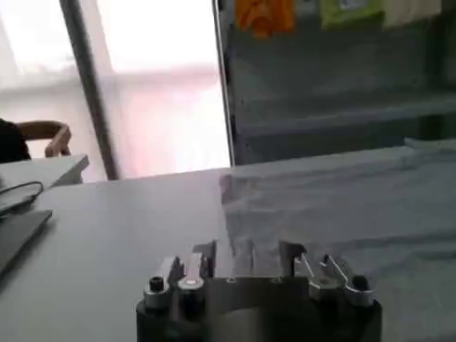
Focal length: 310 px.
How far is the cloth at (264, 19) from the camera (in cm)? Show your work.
Real span ≈ 17.7 cm
Endpoints: (236, 19), (294, 19)
Span in the image = 294 - 236 = 58 px
Distance = focal length × real span / span in the image = 310 × 17.7 / 58 = 94.6 cm
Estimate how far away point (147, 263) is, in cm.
31.3
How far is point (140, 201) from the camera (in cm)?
45.5
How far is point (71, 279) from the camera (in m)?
0.303
